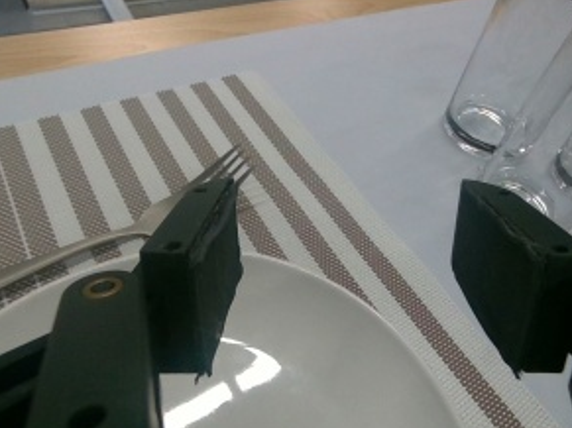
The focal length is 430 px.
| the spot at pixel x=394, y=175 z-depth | 25.5 centimeters |
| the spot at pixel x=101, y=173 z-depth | 23.2 centimeters |
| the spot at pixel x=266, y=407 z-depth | 16.7 centimeters |
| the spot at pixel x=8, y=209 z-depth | 21.2 centimeters |
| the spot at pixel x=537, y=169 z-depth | 19.9 centimeters |
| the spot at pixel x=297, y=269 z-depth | 18.5 centimeters |
